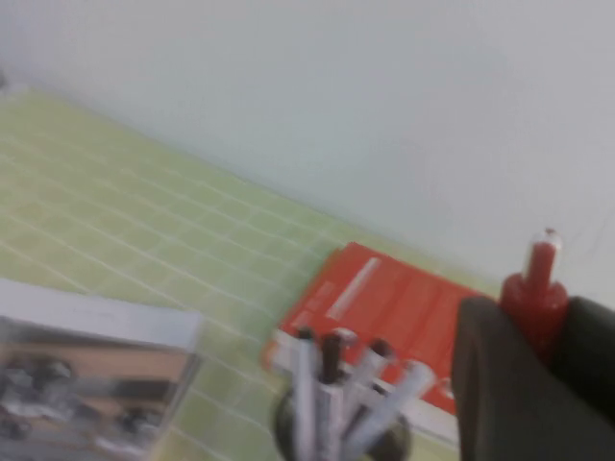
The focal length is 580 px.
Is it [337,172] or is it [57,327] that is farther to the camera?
[337,172]

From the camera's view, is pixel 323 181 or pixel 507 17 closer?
pixel 507 17

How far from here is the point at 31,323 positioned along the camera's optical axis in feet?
1.727

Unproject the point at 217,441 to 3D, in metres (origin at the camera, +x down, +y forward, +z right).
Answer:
(0.169, 0.482, -0.068)

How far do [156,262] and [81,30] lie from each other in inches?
15.10

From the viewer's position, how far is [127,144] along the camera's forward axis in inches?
33.54

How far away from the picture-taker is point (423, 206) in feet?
2.204

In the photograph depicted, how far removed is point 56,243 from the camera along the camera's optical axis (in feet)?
2.157

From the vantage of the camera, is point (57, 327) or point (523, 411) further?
point (57, 327)

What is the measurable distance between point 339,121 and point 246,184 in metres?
0.191

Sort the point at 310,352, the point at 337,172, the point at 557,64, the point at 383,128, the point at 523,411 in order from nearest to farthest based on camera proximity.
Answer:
the point at 523,411, the point at 310,352, the point at 557,64, the point at 383,128, the point at 337,172

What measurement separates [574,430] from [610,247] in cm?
57.9

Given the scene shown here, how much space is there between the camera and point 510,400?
0.081m

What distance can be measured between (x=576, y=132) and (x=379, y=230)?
25.6cm

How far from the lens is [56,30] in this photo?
2.750 feet

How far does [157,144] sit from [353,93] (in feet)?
1.159

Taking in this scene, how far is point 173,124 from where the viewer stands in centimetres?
81.7

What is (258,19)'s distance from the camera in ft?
2.144

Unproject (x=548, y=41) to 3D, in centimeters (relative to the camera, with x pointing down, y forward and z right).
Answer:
(-17.1, 51.2, 21.7)

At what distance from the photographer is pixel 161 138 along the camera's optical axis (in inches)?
33.34

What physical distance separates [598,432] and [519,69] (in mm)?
525

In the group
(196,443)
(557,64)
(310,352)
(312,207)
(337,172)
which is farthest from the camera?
(312,207)

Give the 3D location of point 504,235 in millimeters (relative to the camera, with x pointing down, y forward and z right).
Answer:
(-1, 635, 223)
